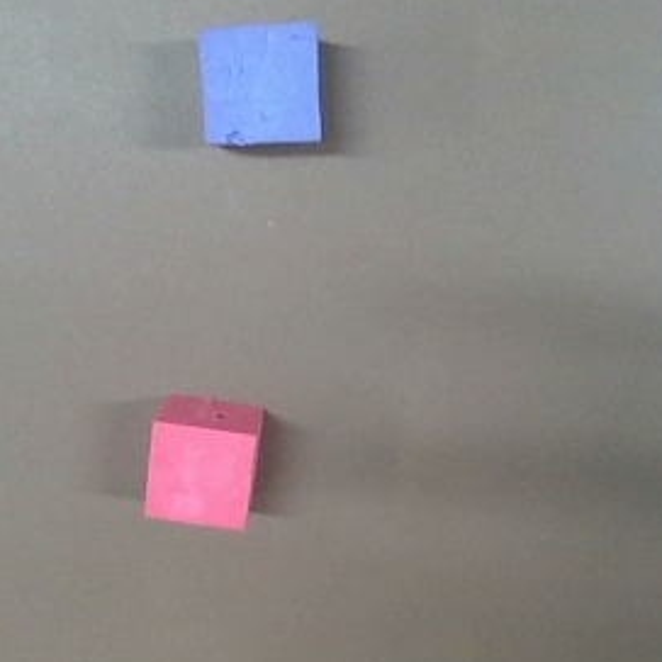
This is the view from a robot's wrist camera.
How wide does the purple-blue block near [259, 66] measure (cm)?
6.0 cm
